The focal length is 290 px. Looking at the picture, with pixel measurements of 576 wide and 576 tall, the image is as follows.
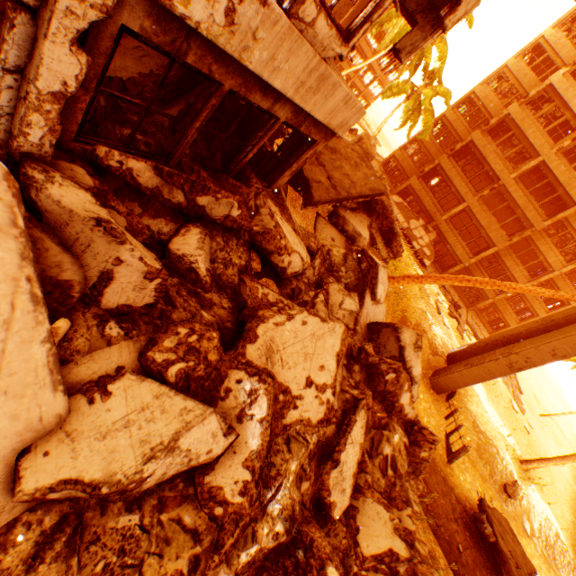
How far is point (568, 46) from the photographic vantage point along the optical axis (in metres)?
25.5

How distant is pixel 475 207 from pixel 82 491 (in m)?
32.2

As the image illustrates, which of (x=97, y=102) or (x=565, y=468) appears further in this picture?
(x=565, y=468)

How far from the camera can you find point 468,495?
14.5 metres

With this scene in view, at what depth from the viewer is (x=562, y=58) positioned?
84.4 feet

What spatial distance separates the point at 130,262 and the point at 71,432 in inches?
69.0

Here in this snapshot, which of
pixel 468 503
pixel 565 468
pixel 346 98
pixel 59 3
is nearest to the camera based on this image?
pixel 59 3

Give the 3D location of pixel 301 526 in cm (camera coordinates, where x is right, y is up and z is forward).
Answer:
(18, -310, 375)

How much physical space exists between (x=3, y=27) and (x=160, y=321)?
317cm

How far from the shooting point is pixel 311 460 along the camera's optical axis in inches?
169

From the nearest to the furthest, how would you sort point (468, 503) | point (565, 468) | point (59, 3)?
point (59, 3) < point (468, 503) < point (565, 468)

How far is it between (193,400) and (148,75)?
614 cm

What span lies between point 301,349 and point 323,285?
3.03m

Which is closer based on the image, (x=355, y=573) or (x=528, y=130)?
(x=355, y=573)

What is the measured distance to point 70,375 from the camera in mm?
3150

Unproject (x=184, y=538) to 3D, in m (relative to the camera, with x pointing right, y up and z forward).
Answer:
(-1.13, -2.73, 3.13)

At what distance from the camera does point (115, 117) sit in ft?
14.7

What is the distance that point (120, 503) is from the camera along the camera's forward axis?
10.2 ft

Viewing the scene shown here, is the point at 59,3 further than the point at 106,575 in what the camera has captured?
No

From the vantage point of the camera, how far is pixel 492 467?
17.3 m

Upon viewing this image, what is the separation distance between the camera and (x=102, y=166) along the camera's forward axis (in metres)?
3.88

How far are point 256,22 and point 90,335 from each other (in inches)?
160

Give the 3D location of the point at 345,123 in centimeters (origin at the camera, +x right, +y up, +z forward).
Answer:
(118, 339, 595)
